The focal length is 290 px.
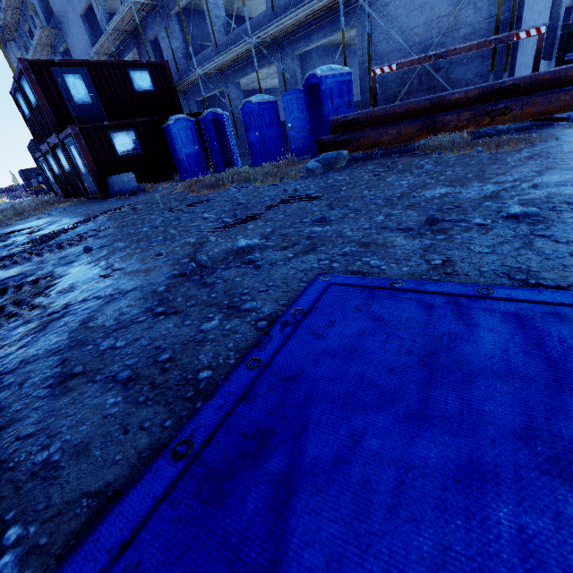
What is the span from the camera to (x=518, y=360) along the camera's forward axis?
3.15 ft

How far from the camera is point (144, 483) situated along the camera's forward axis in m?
0.83

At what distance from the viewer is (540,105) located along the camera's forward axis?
5.98 meters

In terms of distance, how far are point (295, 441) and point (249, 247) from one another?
1.92 m

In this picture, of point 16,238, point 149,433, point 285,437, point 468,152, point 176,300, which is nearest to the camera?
point 285,437

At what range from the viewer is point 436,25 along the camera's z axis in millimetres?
8484

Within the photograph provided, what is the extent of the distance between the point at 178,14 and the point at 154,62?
4.83 meters

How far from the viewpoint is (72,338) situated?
1.72 meters

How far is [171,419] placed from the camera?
1042 millimetres

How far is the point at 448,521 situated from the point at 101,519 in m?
0.86

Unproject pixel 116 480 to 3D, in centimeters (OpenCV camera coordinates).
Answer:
(-52, 59, 88)

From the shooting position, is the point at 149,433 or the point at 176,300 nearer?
the point at 149,433

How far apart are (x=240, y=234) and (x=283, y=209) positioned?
2.97 feet

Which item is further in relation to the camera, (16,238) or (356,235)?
(16,238)

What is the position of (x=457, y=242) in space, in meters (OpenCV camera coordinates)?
(1.13, -0.29, 1.90)

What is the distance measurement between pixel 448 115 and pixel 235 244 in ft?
21.5

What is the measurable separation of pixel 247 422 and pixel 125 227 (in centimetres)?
493

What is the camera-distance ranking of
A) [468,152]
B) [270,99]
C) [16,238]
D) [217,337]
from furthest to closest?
[270,99], [16,238], [468,152], [217,337]

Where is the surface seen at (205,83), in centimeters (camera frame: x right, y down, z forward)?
(-441, -1104, 1559)

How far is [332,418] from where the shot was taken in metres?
0.90

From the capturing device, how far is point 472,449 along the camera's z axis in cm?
74

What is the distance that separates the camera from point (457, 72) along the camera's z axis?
8.66 meters

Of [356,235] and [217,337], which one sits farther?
[356,235]
